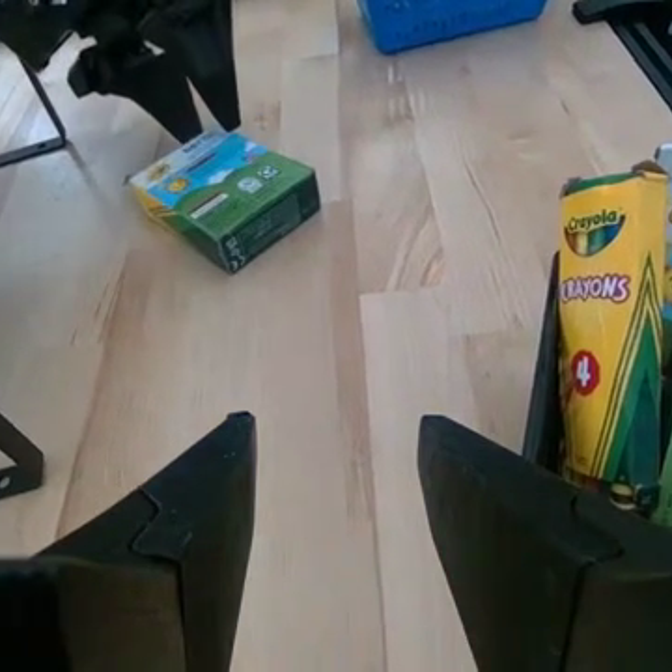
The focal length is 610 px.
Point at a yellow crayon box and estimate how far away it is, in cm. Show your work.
Pixel: (615, 204)
Endpoints: (563, 335), (662, 337)
Span in pixels = sqrt((662 - 563)**2 + (337 - 335)**2) = 99 px
Physical span ~ 3.0 cm
Depth = focal length * physical span / span in pixels = 610 * 3.0 / 99 = 18.5 cm
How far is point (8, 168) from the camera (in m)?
0.47
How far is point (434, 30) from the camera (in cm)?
45.5
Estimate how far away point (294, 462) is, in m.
0.26
